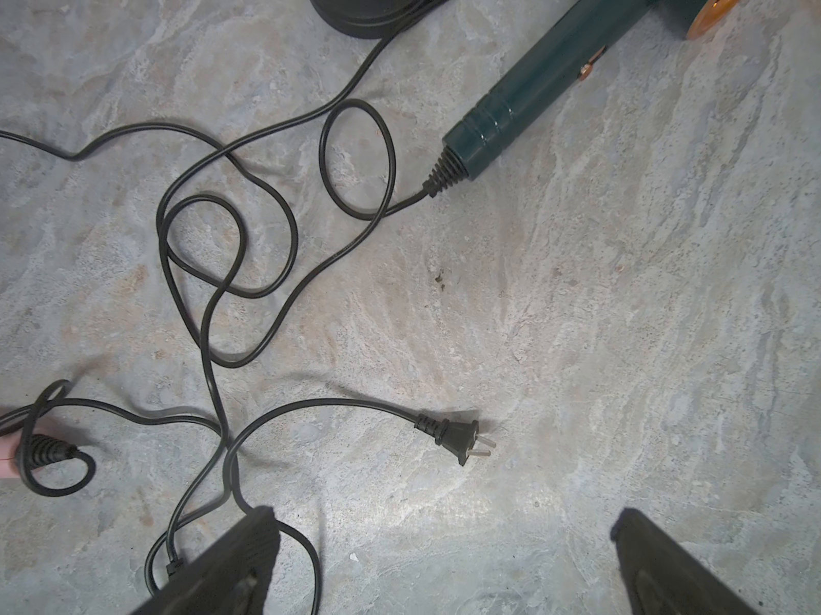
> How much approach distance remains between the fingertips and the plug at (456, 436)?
approximately 123 mm
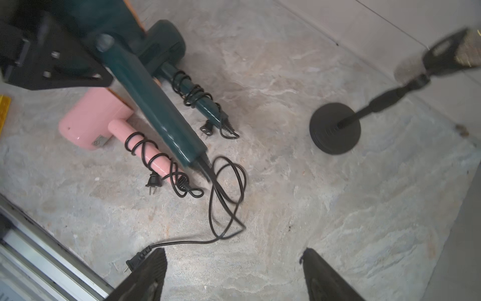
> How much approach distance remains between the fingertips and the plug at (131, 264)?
approximately 143 mm
